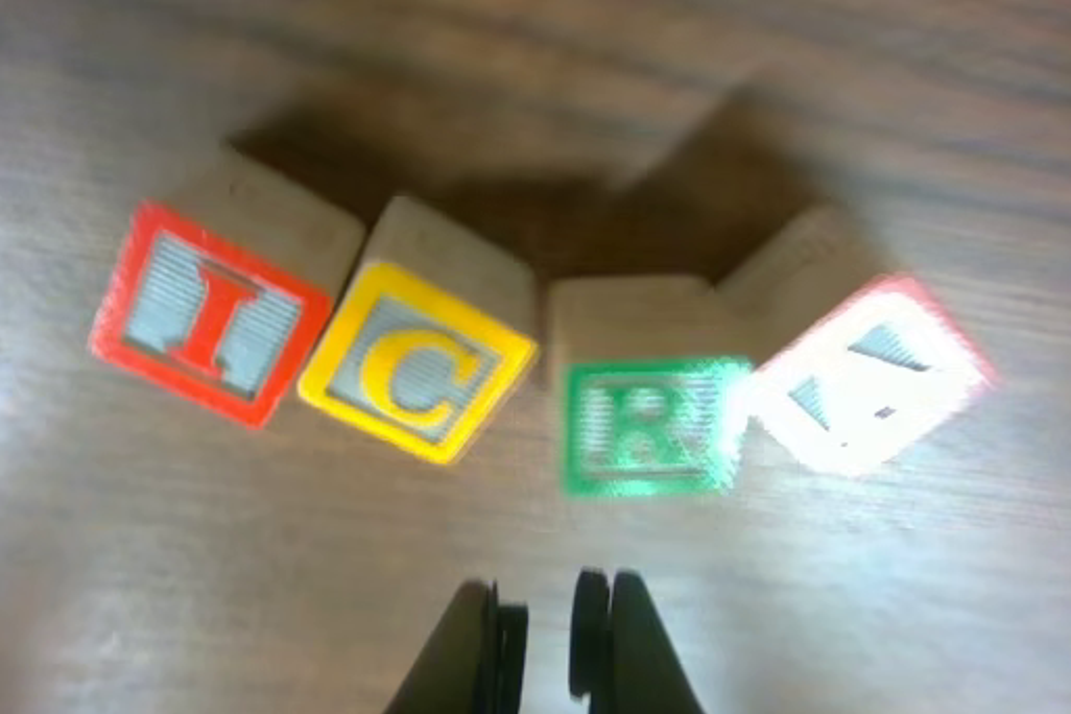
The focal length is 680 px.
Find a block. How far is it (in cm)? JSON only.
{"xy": [426, 349], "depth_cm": 10.7}
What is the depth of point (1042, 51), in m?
0.112
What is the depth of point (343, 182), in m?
0.122
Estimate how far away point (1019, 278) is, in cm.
13.5
